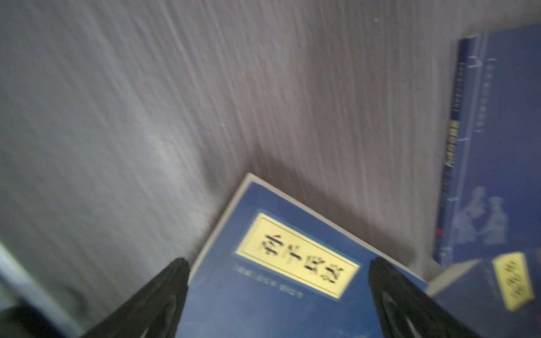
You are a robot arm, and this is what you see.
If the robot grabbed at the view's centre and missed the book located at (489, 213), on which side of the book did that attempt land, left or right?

left

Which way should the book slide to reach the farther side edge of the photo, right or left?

left

